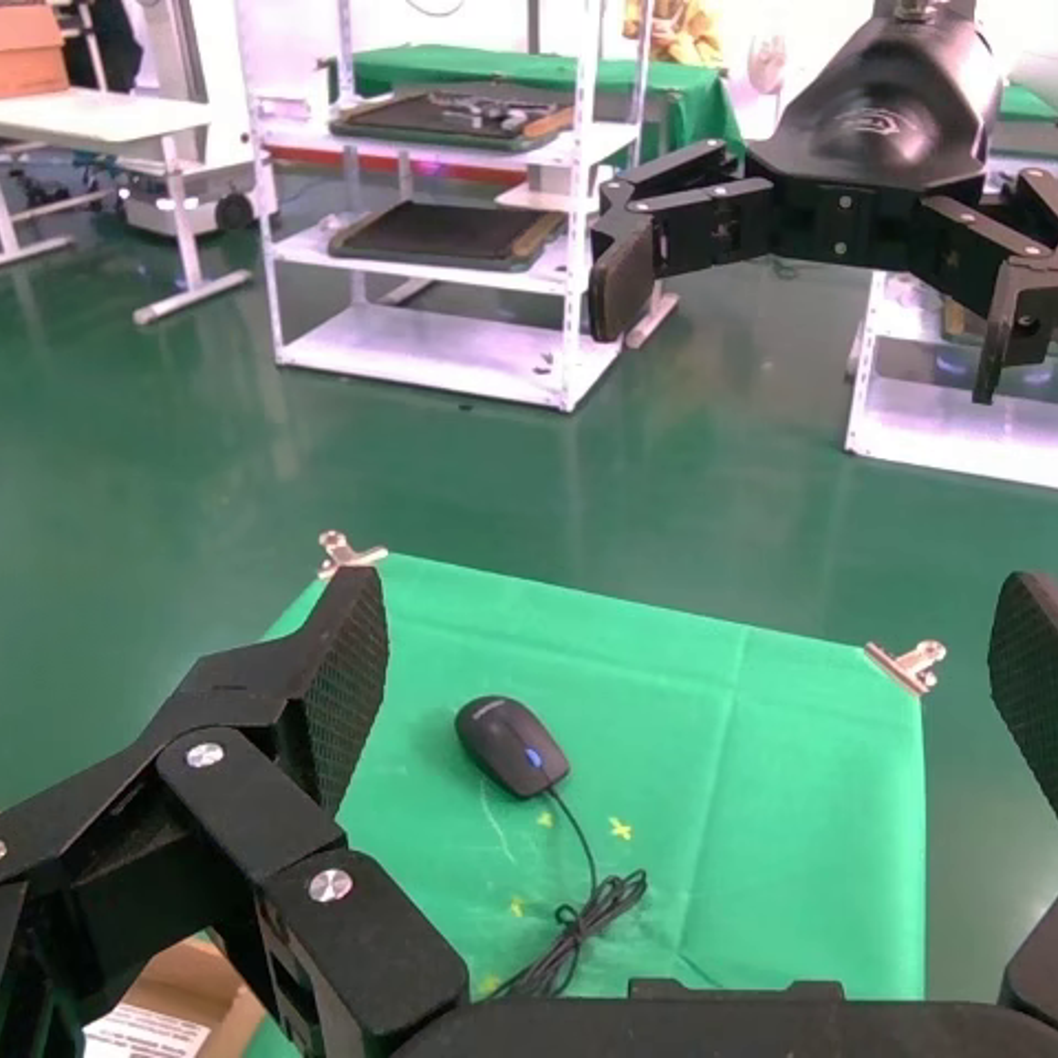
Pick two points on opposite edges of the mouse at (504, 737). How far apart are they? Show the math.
True size: about 9.3 cm
Edges: (475, 700), (545, 788)
Apparent size = sqrt((545 - 475)^2 + (788 - 700)^2) = 112 px
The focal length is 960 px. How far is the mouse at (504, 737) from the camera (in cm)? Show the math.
Depth = focal length * true size / apparent size = 960 * 9.3 / 112 = 79.7 cm
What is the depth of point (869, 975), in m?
0.65
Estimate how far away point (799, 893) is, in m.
0.70
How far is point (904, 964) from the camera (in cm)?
65.5
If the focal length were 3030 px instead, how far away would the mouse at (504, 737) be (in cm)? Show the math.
Depth = focal length * true size / apparent size = 3030 * 9.3 / 112 = 251.6 cm
